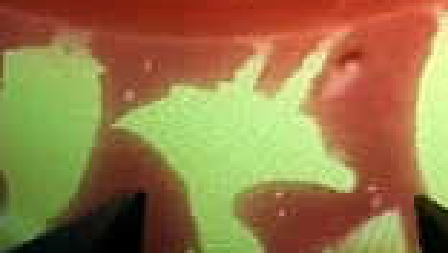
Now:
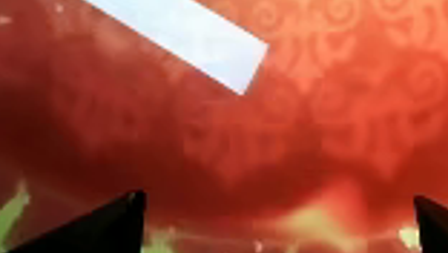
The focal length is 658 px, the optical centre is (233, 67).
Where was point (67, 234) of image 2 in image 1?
on the gripper
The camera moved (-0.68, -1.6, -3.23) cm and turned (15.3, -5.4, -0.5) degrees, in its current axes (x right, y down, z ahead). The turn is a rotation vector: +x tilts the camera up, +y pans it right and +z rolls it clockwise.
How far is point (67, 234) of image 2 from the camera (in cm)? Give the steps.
Match in image 1: it moves with the camera, so can't triangulate
Depth ≈ 15.6 cm
